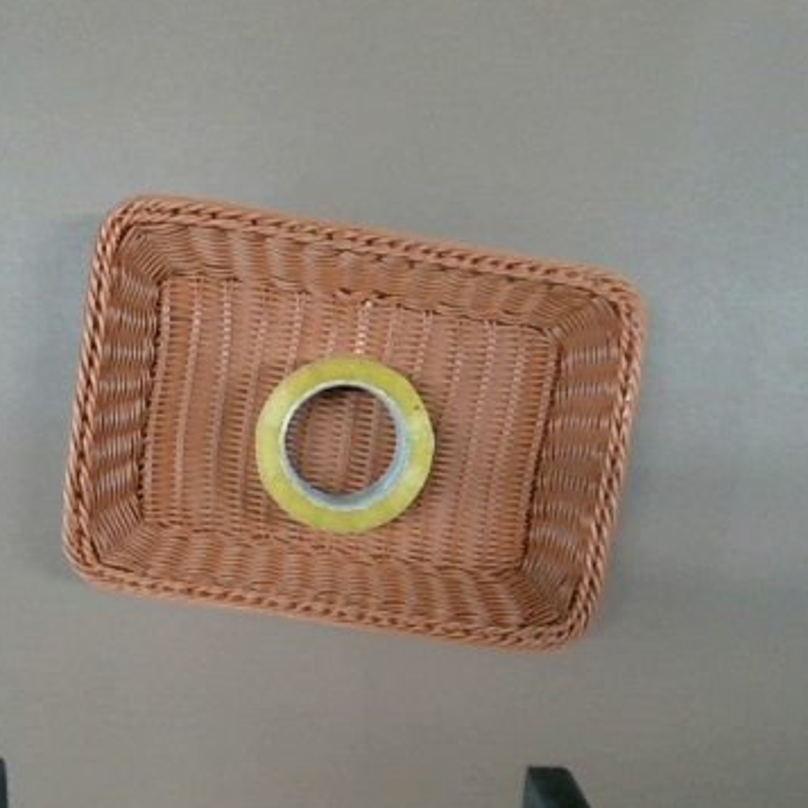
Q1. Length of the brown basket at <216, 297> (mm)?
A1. 342 millimetres

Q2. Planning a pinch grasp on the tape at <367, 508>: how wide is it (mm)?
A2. 113 millimetres

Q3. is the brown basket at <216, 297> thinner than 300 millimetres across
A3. yes

